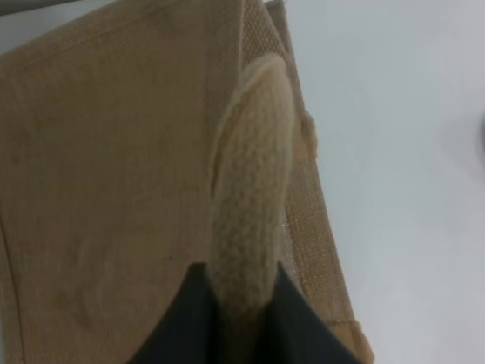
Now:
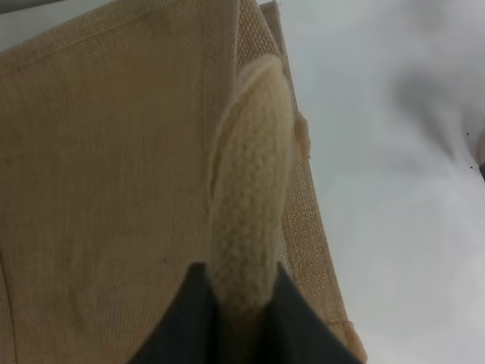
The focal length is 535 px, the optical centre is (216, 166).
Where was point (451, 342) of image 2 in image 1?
[465, 353]
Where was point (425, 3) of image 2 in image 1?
[445, 6]
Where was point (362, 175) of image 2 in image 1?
[377, 180]
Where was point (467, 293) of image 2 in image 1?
[482, 303]
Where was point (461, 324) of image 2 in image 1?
[476, 335]
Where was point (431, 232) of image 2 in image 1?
[446, 240]
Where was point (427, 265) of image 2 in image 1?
[441, 273]
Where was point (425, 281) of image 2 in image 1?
[439, 290]
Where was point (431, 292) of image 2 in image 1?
[445, 301]
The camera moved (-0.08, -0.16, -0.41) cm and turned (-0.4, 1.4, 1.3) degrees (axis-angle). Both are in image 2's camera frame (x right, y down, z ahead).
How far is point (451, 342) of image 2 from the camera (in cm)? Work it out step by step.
Same point in image 1: (465, 353)
Lens distortion: small
With the camera's turn undone = (465, 353) rotated by (0.4, -1.4, -1.3) degrees = (453, 341)
Disparity in x = 453 - 451 = 2 px, too small to triangulate
Estimated depth ≈ 30.7 cm
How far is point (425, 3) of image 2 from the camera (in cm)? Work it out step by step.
Same point in image 1: (445, 6)
Lens distortion: small
With the camera's turn undone = (445, 6) rotated by (0.4, -1.4, -1.3) degrees = (426, -1)
Disparity in y = -1 - 3 = -4 px, too small to triangulate
Estimated depth ≈ 33.3 cm
